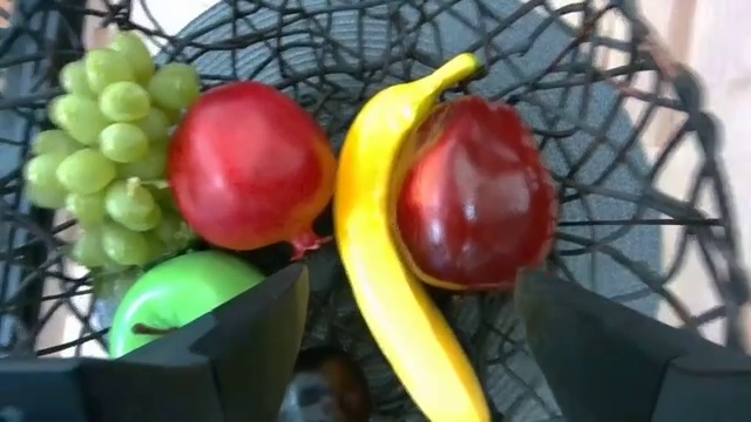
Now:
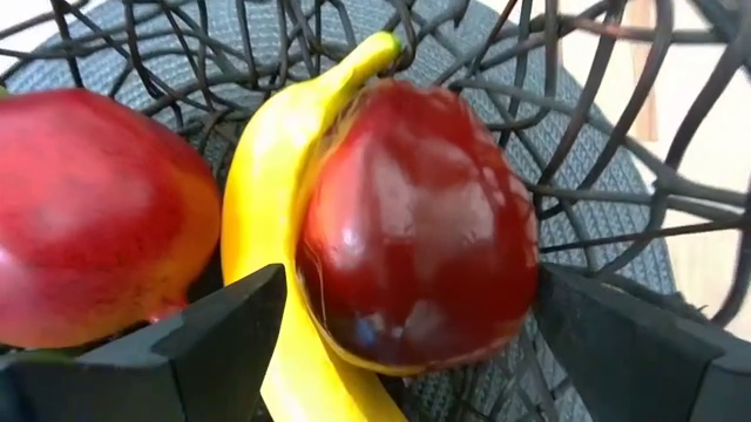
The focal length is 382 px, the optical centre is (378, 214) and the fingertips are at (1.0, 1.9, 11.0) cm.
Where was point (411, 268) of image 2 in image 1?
[472, 228]
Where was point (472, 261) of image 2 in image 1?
[511, 227]
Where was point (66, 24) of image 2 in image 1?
[235, 24]
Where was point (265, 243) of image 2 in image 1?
[372, 200]
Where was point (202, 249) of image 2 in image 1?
[326, 198]
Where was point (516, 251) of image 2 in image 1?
[541, 223]
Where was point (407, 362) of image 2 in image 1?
[459, 283]
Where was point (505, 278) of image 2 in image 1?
[530, 240]
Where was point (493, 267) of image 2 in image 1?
[524, 232]
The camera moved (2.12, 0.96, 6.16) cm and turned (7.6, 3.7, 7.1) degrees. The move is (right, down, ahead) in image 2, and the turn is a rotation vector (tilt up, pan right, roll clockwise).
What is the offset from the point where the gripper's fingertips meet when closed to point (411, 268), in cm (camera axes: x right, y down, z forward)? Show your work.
Same point in image 1: (472, 228)
Lens distortion: small
With the camera's turn undone = (472, 228) rotated by (-7.6, -3.7, -7.1) degrees = (451, 268)
Shift in x = 451 - 411 = 40 px
Pixels from centre = 451 - 378 = 73 px
Depth = (focal length × move right - pixels from centre × move ahead) / shift = (382 × 2.12 - 73 × 6.16) / 40 = (809.84 - 449.68) / 40 = 360.16 / 40 = 9.0 cm
Right of the camera = (x - centre x) × depth / focal length = (411 - 378) × 9.0 / 382 = 0.8 cm
Down from the camera = (y - centre y) × depth / focal length = (268 - 214) × 9.0 / 382 = 1.3 cm
From the fingertips = (right, down, depth) - fingertips = (0.8, 1.3, 9.0) - (1.0, 1.9, 11.0) = (-0.2, -0.6, -2.0) cm
Between the fingers? maybe
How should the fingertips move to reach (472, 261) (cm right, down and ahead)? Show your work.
Same point in image 1: (511, 227)
Lens distortion: small, but the shift is too small to rely on once the turn is undone
Estimated depth ≈ 9.4 cm
Right of the camera = (x - centre x) × depth / focal length = (472 - 378) × 9.4 / 382 = 2.3 cm
Down from the camera = (y - centre y) × depth / focal length = (261 - 214) × 9.4 / 382 = 1.2 cm
From the fingertips = (right, down, depth) - fingertips = (2.3, 1.2, 9.4) - (1.0, 1.9, 11.0) = (1.3, -0.7, -1.6) cm
Between the fingers? maybe
